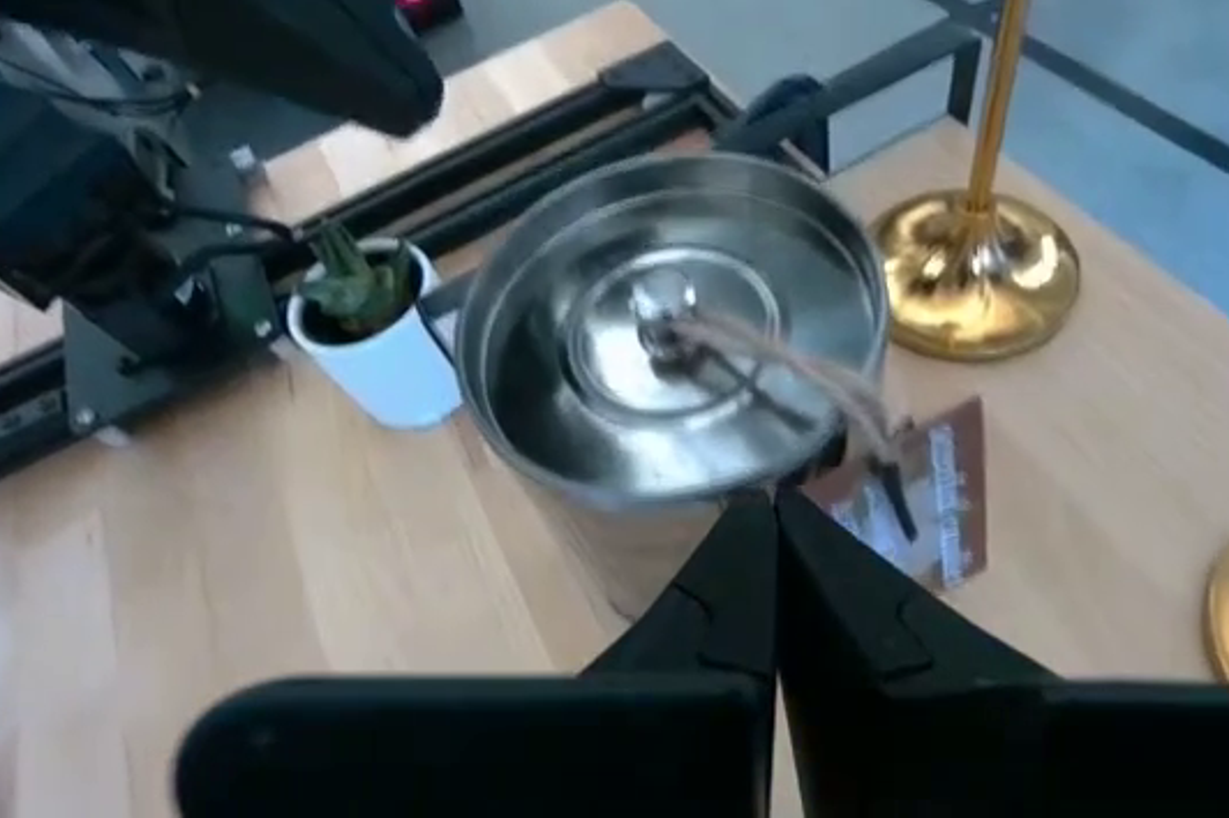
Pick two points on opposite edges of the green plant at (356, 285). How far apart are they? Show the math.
Physical span ≈ 4.3 cm
Opposite edges: (344, 330), (366, 252)
Apparent span = √((366 − 344)² + (330 − 252)²) = 81 px
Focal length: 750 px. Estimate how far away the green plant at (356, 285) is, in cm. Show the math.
Distance = focal length × physical span ÷ apparent span = 750 × 4.3 ÷ 81 = 39.8 cm
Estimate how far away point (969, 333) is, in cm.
21.7
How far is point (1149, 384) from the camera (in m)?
0.205
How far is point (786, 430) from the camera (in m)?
0.119
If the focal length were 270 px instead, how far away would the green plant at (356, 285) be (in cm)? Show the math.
Distance = focal length × physical span ÷ apparent span = 270 × 4.3 ÷ 81 = 14.3 cm
